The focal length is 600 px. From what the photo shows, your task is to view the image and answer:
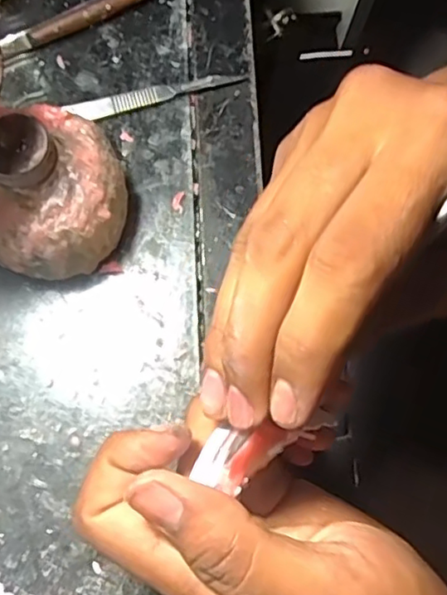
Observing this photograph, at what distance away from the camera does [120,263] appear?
0.295 m

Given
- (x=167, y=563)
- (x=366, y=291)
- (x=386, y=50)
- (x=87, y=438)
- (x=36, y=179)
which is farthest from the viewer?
(x=386, y=50)

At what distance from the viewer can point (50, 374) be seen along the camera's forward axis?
11.04 inches

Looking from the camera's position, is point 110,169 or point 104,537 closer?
point 104,537

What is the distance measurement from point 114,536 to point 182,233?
156 mm

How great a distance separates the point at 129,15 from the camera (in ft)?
1.077

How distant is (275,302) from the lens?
16.6 cm

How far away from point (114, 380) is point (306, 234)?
151 millimetres

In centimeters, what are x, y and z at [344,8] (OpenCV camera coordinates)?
(13.9, -33.6, 69.8)

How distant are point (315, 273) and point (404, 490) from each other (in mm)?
220

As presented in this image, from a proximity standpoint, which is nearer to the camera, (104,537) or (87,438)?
(104,537)

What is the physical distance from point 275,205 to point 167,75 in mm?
186

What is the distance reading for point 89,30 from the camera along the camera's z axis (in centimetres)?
32.3

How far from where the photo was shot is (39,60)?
31.9 cm

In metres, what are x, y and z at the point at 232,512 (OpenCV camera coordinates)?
(0.002, 0.062, 0.174)

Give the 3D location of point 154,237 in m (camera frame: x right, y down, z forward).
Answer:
(-0.035, -0.031, 0.299)

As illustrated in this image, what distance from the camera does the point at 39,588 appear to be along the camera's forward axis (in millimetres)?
257

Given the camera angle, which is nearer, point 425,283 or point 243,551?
point 243,551

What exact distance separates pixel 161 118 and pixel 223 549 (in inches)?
8.83

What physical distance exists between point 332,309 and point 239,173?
17.1 cm

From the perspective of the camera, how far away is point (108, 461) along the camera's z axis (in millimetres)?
196

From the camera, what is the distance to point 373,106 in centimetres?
17.0

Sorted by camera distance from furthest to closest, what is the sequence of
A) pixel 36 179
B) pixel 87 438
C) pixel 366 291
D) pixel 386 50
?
1. pixel 386 50
2. pixel 87 438
3. pixel 36 179
4. pixel 366 291
